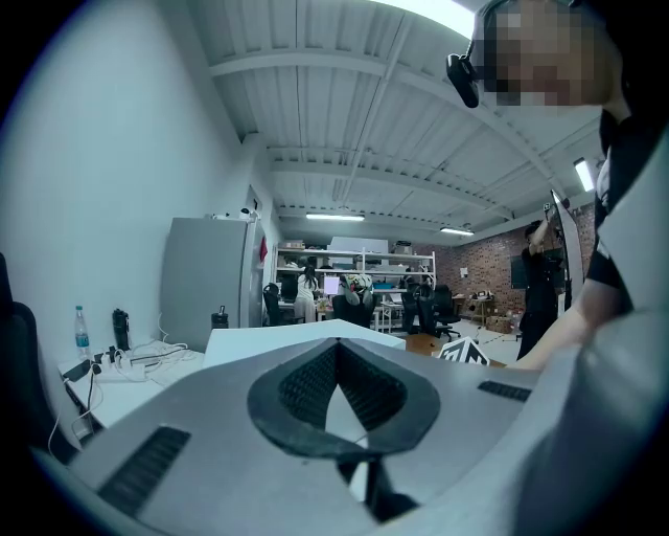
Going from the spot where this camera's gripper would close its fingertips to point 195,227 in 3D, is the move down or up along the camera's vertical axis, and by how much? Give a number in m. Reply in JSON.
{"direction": "up", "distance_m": 0.251}

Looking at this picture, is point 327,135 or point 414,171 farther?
point 414,171

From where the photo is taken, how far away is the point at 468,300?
12.473 feet

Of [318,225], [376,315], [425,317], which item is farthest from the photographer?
[318,225]

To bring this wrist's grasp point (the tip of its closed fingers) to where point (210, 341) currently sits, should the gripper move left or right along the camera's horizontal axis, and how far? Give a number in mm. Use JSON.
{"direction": "left", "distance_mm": 298}

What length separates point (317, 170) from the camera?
2.128m

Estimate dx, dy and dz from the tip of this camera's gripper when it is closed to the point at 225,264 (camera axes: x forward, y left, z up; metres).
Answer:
(0.651, 0.608, 0.041)

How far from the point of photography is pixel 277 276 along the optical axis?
3.472 m

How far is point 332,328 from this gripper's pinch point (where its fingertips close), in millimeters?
435

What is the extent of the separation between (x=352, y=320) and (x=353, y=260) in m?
2.601

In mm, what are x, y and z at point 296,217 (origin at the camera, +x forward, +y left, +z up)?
(3891, 997, 1146)

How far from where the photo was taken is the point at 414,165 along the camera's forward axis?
205.0 centimetres

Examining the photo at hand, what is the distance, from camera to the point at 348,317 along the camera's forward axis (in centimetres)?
163.3

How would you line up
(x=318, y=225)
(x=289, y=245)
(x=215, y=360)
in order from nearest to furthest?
(x=215, y=360) < (x=289, y=245) < (x=318, y=225)

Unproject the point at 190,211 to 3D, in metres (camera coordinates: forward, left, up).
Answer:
(0.926, 1.102, 0.382)

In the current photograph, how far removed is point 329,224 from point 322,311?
7.684 ft

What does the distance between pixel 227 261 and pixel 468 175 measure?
3371 mm

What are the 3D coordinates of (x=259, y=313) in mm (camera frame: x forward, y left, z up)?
(1114, 580, -395)

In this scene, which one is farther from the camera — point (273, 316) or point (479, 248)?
point (479, 248)

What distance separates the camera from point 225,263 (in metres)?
0.761

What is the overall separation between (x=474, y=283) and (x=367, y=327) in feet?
13.845

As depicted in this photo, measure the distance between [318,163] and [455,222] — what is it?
399.1 centimetres

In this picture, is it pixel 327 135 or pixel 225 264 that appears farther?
pixel 327 135

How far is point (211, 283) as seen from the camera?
72.6cm

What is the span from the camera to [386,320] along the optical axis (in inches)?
129.81

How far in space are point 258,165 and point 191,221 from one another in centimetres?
129.5

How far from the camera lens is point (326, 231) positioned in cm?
393.7
